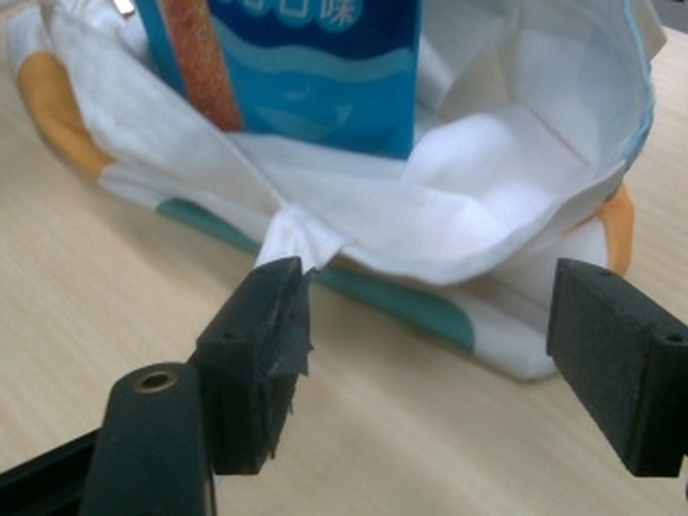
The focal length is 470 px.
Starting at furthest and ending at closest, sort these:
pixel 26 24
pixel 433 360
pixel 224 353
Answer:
pixel 26 24, pixel 433 360, pixel 224 353

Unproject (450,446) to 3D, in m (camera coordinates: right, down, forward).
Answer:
(0.039, 0.069, 0.169)

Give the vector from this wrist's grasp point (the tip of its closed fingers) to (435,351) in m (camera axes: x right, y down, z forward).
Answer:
(0.019, 0.032, 0.079)

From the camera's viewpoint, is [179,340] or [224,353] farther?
[179,340]

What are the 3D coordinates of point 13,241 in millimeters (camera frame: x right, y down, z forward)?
(-154, -7, 232)

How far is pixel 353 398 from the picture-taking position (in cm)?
18.1

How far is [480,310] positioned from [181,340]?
0.123 m

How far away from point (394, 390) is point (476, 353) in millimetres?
36

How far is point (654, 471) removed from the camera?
0.229ft

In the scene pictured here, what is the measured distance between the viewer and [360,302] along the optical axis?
20.5cm

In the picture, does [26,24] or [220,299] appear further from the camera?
[26,24]

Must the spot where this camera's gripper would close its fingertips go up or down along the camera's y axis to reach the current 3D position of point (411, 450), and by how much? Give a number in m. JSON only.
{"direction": "down", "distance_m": 0.064}

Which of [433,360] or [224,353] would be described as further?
[433,360]

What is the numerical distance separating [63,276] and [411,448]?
0.556 feet

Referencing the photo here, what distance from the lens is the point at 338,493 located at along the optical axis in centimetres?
16.2

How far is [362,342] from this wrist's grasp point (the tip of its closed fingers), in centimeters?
8.8

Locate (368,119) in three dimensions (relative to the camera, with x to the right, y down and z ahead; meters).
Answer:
(0.011, -0.061, 0.204)

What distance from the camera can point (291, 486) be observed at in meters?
0.164

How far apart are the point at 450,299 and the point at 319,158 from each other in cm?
8.6

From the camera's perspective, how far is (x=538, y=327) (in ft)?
0.600

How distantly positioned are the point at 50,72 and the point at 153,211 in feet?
0.351

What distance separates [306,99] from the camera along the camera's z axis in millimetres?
204

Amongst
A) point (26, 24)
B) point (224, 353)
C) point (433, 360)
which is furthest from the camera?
point (26, 24)

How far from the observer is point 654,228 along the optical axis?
22.4 cm

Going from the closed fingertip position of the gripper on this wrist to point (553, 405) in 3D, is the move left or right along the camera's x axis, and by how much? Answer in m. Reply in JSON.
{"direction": "right", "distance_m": 0.063}

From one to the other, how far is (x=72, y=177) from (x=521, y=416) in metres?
0.248

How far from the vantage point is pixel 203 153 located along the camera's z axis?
19.9 centimetres
